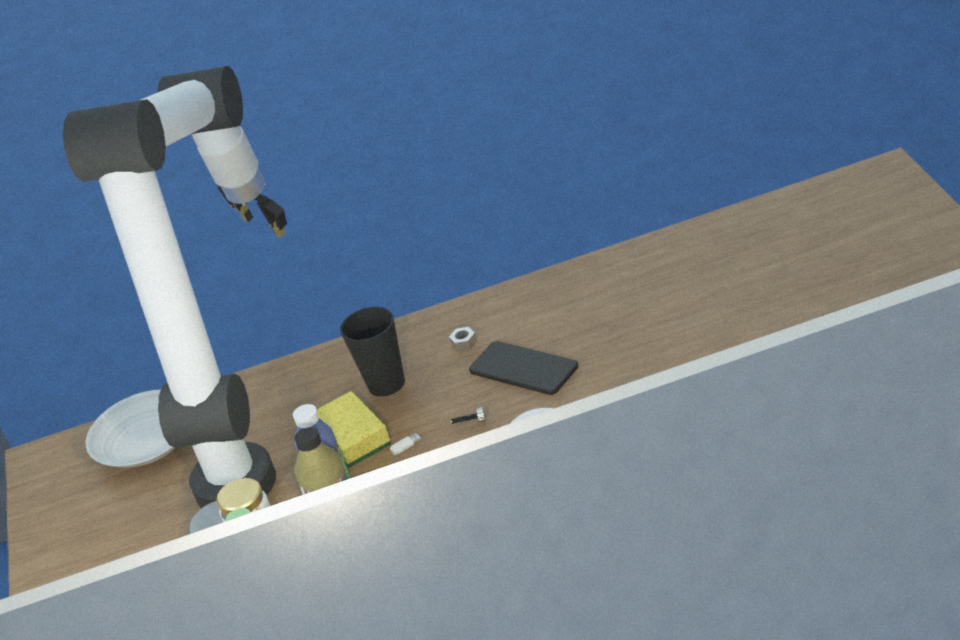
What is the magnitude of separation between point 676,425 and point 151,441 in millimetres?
936

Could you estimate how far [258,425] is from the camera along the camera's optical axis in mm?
2310

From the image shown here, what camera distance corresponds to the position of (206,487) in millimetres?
2171

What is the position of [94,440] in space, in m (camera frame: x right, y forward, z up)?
(-0.541, 2.327, -0.169)

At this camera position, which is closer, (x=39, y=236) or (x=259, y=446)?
(x=259, y=446)

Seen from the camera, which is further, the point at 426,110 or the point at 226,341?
the point at 426,110

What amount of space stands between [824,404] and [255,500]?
703mm

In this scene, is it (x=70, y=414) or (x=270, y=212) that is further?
(x=70, y=414)

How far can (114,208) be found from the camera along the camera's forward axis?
197.3 centimetres

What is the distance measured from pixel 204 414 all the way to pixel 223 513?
0.485 ft

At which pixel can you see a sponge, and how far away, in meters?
[354, 428], 2.202 meters

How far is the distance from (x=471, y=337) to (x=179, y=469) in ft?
1.45

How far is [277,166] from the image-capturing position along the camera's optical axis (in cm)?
440.1

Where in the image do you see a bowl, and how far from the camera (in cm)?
(129, 433), 235.4 cm

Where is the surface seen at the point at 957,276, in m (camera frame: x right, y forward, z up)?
(0.479, 1.665, 0.044)

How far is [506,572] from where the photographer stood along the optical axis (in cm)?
171.6

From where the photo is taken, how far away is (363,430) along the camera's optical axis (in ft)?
7.20

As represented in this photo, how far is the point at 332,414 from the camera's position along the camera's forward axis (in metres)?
2.24

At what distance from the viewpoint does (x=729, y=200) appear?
3.81 m
